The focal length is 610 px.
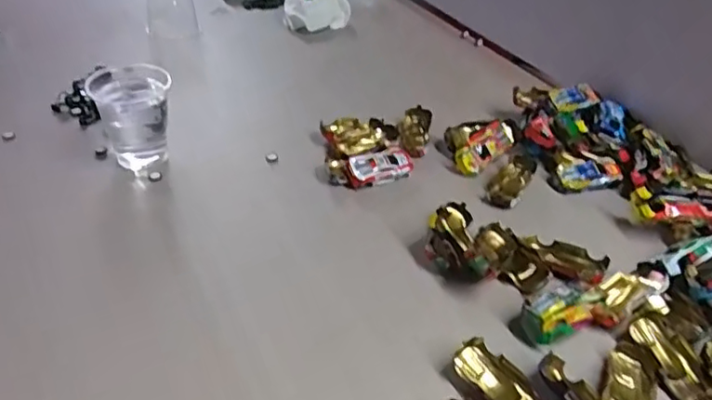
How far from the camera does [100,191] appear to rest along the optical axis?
21.21 inches

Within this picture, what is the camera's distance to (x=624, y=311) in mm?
419

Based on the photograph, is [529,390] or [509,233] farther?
[509,233]

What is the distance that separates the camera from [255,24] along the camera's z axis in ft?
2.549

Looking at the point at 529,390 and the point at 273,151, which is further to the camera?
the point at 273,151

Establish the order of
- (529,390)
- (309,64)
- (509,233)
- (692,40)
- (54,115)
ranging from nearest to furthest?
(529,390)
(509,233)
(54,115)
(309,64)
(692,40)

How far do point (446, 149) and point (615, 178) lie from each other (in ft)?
0.502

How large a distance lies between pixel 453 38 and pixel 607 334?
0.455 metres

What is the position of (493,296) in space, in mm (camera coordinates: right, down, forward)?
(99, 70, 443)

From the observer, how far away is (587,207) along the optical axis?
528 millimetres

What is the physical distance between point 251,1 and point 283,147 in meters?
0.333

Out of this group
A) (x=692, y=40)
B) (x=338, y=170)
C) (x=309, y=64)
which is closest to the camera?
(x=338, y=170)

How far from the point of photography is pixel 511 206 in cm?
51.9

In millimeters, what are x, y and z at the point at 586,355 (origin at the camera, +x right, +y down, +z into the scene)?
(153, 103, 404)

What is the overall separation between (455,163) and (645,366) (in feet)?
0.771

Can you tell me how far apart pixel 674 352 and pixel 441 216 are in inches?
7.15

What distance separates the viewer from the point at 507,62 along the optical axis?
0.741 metres

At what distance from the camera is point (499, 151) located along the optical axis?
0.560 m

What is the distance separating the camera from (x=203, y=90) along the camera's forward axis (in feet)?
2.255

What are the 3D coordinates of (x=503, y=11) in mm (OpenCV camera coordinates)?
(260, -332, 1079)

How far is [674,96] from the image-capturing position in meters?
1.070

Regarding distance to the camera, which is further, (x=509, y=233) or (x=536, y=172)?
(x=536, y=172)

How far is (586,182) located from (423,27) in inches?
13.03
